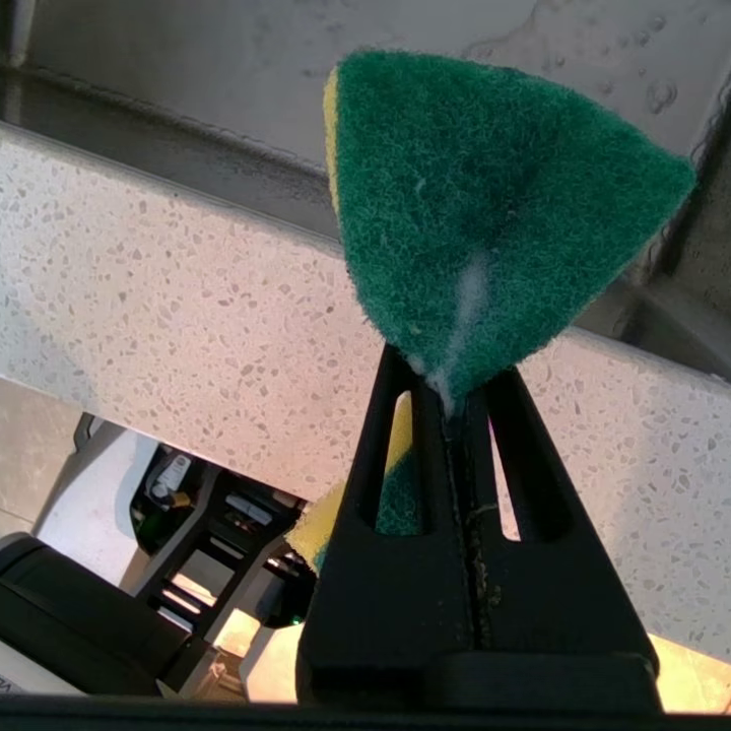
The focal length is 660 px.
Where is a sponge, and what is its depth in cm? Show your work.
Pixel: (485, 218)
Opposite edges: (370, 50), (584, 307)
Apparent span = √((584 − 370)² + (307 − 50)²) = 334 px
True span ≈ 5.0 cm
Depth = focal length × true span / apparent span = 660 × 5.0 / 334 = 9.9 cm
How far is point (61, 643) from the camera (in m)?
0.37
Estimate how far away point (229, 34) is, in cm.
43.6
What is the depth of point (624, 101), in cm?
40.5
